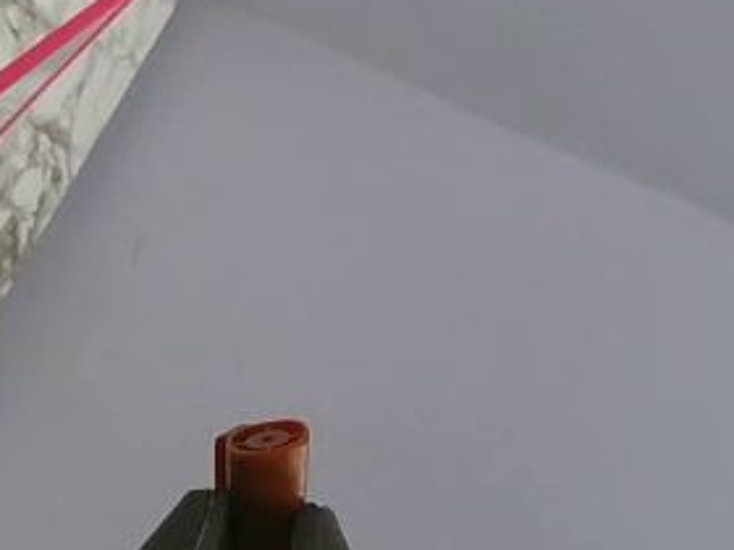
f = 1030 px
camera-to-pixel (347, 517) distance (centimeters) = 87.1
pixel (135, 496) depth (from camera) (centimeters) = 86.2
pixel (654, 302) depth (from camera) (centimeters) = 96.1
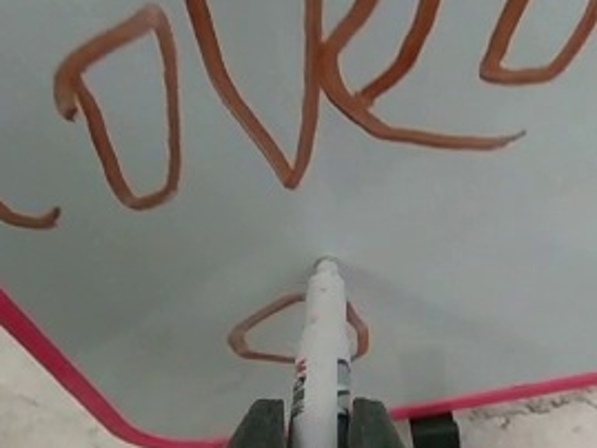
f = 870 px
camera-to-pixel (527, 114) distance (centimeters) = 15.8
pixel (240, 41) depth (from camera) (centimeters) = 14.2
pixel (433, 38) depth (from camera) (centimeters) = 14.4
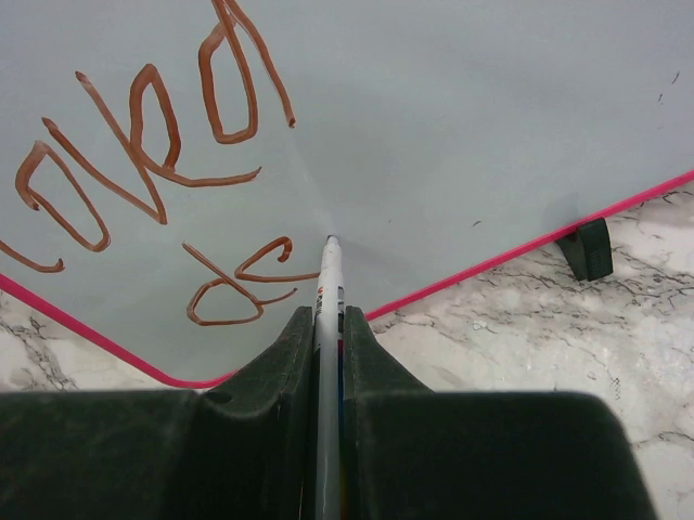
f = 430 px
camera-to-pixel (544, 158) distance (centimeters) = 18.3
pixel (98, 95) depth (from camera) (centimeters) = 13.1
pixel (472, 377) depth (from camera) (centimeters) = 23.0
